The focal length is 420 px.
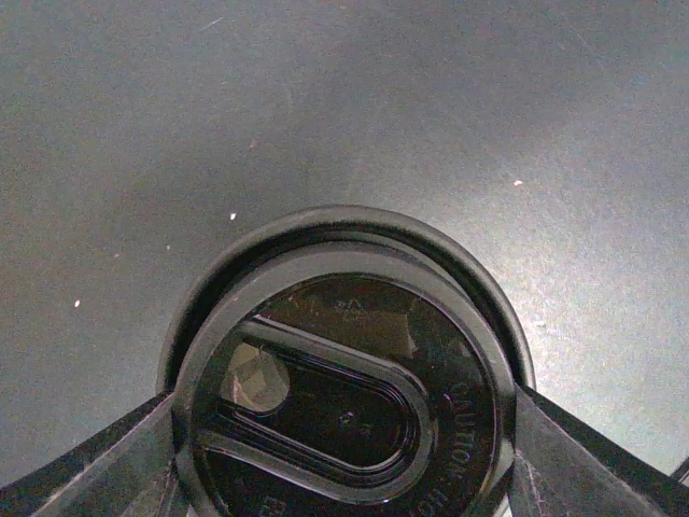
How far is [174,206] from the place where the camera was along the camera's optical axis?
0.617 ft

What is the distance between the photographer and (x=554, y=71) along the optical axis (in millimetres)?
192

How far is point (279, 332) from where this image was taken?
0.277 feet

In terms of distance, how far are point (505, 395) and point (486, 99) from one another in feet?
0.491

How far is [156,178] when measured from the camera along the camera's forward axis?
0.614 feet

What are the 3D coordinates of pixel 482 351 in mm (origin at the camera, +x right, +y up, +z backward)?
(28, -18, -86)

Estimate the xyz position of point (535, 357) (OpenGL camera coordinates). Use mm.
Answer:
(89, -45, -197)

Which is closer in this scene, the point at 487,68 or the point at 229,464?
the point at 229,464

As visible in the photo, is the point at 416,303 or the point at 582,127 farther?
the point at 582,127

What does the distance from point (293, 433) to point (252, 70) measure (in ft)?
0.520

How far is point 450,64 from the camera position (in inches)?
7.48

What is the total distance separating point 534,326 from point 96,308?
0.661 ft

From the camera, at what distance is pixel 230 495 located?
8.5cm

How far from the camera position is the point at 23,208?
18.6 cm

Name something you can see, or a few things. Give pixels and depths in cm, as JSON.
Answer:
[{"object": "black plastic lid", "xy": [345, 377], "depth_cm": 8.8}]

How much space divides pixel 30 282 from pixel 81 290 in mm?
23

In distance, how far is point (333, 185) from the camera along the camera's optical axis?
19.1 cm
